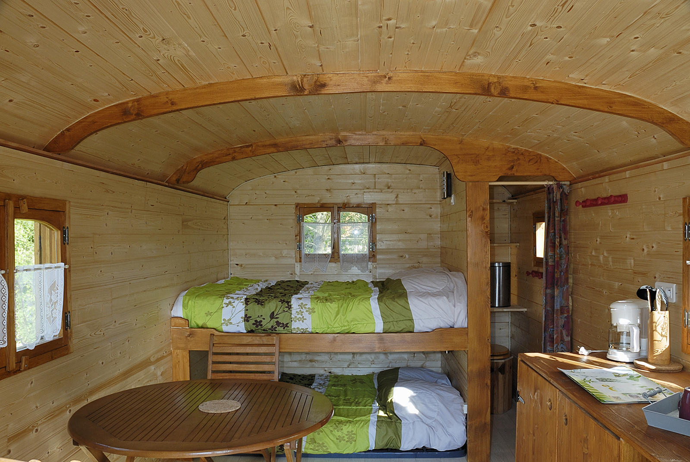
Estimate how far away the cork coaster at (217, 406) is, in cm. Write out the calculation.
Opposite edges: (198, 407), (240, 405)
Real size ≈ 21.7 cm
Apparent size = √((240 - 198)² + (407 - 405)²) = 42 px
Focal length ≈ 450 px
Distance from the camera = focal length · real size / apparent size = 450 · 21.7 / 42 = 232.5 cm
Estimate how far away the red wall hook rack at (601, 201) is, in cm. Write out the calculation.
Opposite edges: (575, 204), (628, 197)
Real size ≈ 37.5 cm
Apparent size = √((628 - 575)² + (204 - 197)²) = 53 px
Distance from the camera = focal length · real size / apparent size = 450 · 37.5 / 53 = 318.4 cm
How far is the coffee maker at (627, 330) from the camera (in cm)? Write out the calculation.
Opposite edges: (629, 299), (626, 362)
Real size ≈ 35.7 cm
Apparent size = √((629 - 626)² + (362 - 299)²) = 63 px
Distance from the camera = focal length · real size / apparent size = 450 · 35.7 / 63 = 255.0 cm
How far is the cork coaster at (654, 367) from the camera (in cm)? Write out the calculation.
Opposite edges: (633, 362), (682, 368)
Real size ≈ 25.0 cm
Apparent size = √((682 - 633)² + (368 - 362)²) = 49 px
Distance from the camera = focal length · real size / apparent size = 450 · 25.0 / 49 = 229.6 cm
